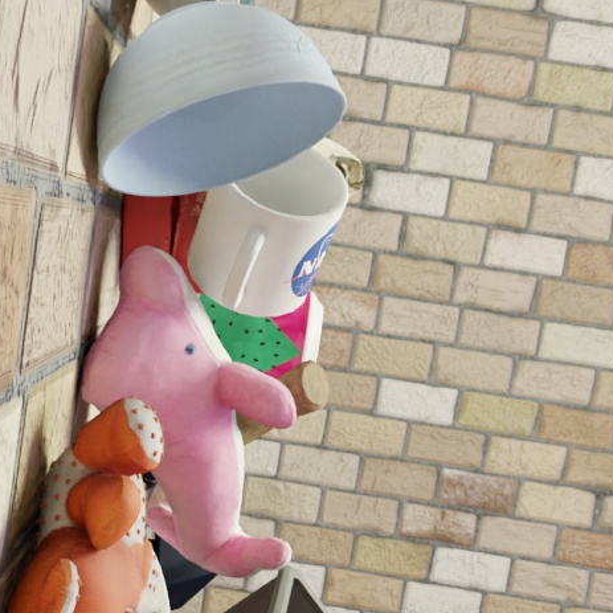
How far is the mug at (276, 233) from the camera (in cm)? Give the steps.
Edges: (312, 148), (241, 314)
True size across the view ≈ 12.4 cm
Size in pixels = √((312 − 241)² + (314 − 148)²) = 181 px
Focal length ≈ 1210 px
Distance from the camera = focal length × true size / size in pixels = 1210 × 12.4 / 181 = 82.9 cm
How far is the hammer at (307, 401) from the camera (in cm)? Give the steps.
Edges: (151, 505), (325, 374)
True size across the view ≈ 17.5 cm
Size in pixels = √((325 − 151)² + (505 − 374)²) = 218 px
Distance from the camera = focal length × true size / size in pixels = 1210 × 17.5 / 218 = 97.1 cm
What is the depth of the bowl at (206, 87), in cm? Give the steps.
Edges: (99, 100), (346, 100)
True size across the view ≈ 14.7 cm
Size in pixels = 346 − 99 = 247 px
Distance from the camera = focal length × true size / size in pixels = 1210 × 14.7 / 247 = 72.0 cm
